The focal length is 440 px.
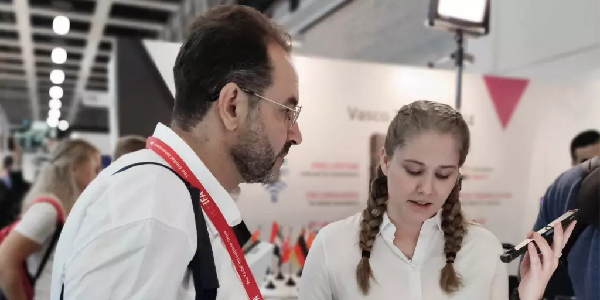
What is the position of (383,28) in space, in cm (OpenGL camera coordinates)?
(99, 145, -527)

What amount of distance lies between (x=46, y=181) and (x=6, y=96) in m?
13.2

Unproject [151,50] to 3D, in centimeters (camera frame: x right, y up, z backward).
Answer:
(-79, 53, -236)

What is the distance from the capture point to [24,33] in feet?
24.0

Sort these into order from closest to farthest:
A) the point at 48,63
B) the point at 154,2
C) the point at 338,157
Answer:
the point at 338,157 < the point at 154,2 < the point at 48,63

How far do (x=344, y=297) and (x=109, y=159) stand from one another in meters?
4.45

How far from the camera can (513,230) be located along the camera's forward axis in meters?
1.32

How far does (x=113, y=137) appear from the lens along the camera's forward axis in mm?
3012

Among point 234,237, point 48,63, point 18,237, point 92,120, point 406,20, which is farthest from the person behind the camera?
point 92,120

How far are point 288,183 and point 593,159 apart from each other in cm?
177

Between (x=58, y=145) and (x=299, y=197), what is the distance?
1.33m

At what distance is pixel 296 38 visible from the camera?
5.79 meters

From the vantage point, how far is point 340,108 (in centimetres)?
277

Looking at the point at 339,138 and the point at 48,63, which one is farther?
the point at 48,63

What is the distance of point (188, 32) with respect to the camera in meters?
0.92

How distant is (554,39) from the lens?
88.0 inches

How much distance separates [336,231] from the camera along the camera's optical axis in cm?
113

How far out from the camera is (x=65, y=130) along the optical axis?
11.1 meters

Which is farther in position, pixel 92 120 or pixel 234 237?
pixel 92 120

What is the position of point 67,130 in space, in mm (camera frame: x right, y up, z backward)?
(-5904, 498, -11211)

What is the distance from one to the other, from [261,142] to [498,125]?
2563 millimetres

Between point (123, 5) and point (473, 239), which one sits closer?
point (473, 239)

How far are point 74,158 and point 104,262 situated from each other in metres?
1.74
